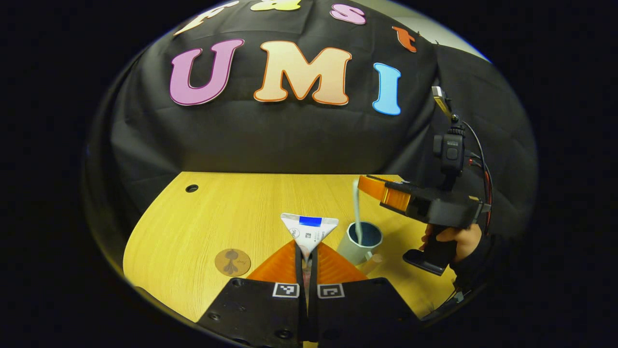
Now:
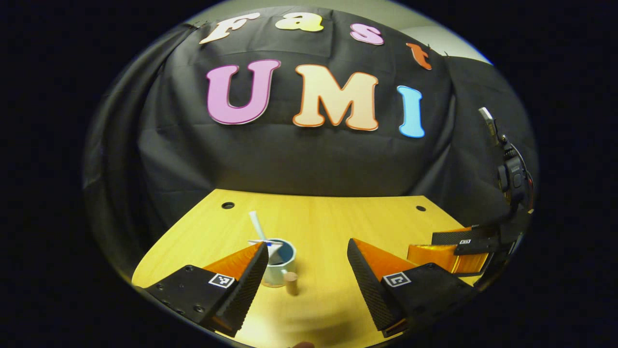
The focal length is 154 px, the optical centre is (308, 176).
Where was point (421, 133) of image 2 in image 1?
[396, 111]
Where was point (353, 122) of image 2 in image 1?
[320, 96]
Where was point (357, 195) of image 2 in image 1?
[325, 172]
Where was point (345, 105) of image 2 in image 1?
[312, 79]
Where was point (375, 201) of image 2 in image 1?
[344, 179]
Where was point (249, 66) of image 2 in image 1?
[212, 48]
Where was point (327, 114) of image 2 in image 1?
[291, 88]
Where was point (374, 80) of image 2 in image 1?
[348, 55]
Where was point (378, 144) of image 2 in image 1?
[348, 119]
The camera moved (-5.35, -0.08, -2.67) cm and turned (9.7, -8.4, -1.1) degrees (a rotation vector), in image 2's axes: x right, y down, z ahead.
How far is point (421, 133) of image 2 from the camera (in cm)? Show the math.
Match in image 1: (396, 111)
Lens distortion: too large to triangulate
Estimated depth ≈ 56.0 cm
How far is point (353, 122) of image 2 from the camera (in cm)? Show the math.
Match in image 1: (320, 96)
Lens distortion: too large to triangulate
Estimated depth ≈ 55.1 cm
